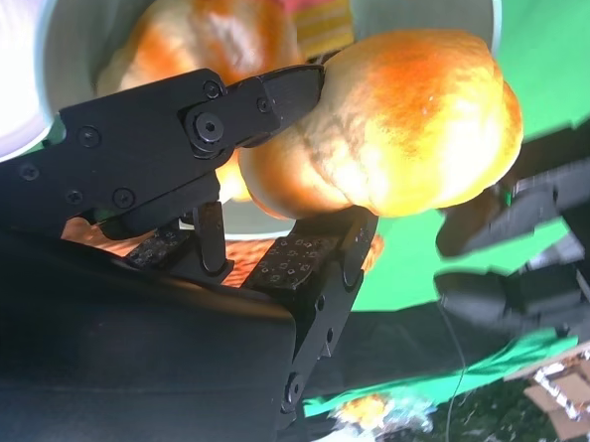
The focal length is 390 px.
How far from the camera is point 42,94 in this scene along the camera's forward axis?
5.65 inches

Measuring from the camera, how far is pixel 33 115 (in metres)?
0.232

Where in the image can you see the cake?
(311, 10)

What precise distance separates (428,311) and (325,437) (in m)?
0.710

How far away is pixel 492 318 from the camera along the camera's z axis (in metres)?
0.231

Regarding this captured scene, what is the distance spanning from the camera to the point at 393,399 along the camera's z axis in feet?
3.098

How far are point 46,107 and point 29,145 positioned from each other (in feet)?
0.364

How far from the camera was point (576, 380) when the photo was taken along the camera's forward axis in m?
1.722

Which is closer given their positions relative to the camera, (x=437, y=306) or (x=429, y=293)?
(x=429, y=293)

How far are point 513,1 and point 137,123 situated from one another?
0.893 feet

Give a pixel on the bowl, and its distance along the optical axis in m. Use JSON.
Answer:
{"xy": [70, 36], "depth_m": 0.146}

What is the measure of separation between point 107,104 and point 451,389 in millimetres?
1190

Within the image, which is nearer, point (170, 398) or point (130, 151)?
point (170, 398)

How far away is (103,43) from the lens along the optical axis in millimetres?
169

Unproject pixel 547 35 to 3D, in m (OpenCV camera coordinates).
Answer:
(0.188, -0.138, 0.282)

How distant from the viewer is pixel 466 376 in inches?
39.06

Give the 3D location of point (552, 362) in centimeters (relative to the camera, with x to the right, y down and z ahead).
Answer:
(117.7, 64.5, 172.8)

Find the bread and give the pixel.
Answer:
(397, 123)

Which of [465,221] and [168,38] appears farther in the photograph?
[465,221]

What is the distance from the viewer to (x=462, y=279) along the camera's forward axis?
22.5 cm
